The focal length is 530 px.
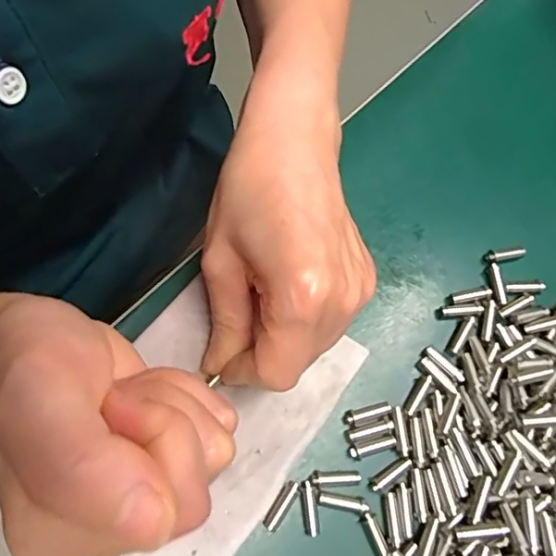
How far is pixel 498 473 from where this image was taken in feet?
0.741

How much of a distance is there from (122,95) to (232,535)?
17.5cm

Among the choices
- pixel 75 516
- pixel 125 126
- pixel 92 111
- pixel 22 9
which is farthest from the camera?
pixel 125 126

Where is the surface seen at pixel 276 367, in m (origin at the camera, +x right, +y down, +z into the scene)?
(-0.001, 0.032, 0.193)

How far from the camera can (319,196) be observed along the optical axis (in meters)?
0.202

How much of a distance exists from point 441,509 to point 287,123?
0.567 ft

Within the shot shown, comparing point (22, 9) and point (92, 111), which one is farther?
point (92, 111)

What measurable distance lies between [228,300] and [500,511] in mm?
145

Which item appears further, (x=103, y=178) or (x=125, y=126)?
(x=103, y=178)

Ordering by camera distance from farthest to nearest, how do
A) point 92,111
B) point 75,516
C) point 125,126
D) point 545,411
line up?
point 545,411 → point 125,126 → point 92,111 → point 75,516

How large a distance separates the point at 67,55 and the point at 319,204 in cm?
9.9

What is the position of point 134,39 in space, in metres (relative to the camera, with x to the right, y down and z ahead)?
(-0.048, -0.081, 0.177)

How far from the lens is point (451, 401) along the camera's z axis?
9.34 inches

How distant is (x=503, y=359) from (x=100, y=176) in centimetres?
20.5

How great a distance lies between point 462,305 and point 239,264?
11.7 centimetres

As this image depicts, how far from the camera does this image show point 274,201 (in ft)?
0.639

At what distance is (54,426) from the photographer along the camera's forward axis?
11.6 centimetres

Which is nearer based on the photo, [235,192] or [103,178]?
[235,192]

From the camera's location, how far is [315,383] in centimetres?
23.9

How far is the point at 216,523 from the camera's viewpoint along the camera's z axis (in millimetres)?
213

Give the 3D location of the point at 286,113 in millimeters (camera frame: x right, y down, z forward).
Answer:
(3, -66, 208)

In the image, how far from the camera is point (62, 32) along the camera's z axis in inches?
6.27

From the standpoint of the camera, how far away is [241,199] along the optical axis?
20.1 cm
